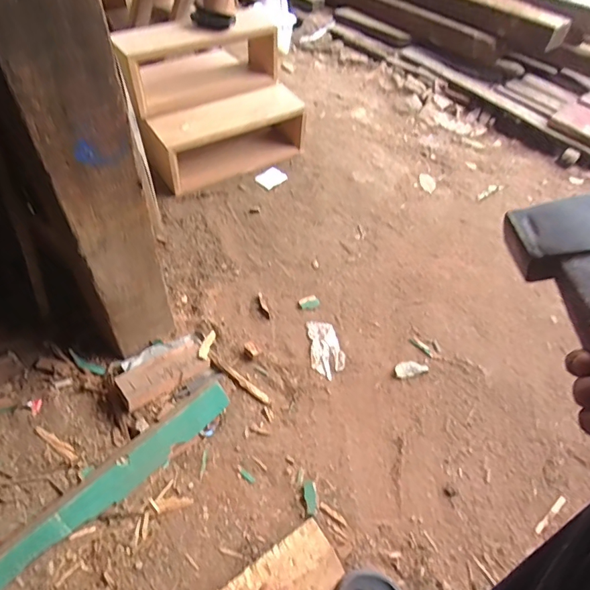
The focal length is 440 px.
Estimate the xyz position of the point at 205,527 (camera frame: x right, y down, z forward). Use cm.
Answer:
(-13.3, 34.6, 65.8)

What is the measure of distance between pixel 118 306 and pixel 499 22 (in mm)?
1640

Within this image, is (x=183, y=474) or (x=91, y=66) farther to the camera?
(x=183, y=474)

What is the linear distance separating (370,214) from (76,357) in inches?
30.21

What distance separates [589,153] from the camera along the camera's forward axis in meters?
1.362

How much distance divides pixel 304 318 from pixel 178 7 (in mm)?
1208

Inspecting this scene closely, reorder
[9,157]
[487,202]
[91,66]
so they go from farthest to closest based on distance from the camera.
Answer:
[487,202] → [9,157] → [91,66]

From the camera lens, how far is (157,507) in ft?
2.188

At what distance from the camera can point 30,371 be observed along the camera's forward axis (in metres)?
0.782

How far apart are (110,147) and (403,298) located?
671mm

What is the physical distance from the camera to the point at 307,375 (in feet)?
2.752

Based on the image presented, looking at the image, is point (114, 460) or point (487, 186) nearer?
point (114, 460)

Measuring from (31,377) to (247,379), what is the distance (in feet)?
1.240

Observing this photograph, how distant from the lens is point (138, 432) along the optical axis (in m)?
0.740

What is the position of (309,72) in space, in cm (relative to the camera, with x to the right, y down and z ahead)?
(5.4, -83.4, 165.8)

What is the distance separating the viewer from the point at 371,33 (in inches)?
68.45

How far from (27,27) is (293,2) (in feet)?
5.849

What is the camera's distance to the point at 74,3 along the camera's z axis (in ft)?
1.378

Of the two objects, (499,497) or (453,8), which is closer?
(499,497)

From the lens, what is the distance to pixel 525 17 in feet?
5.049

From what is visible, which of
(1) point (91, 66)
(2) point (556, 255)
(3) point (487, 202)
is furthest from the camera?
(3) point (487, 202)

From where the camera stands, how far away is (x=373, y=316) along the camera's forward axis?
37.29 inches

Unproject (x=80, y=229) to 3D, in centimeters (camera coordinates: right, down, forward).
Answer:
(-28.1, -8.6, 58.0)
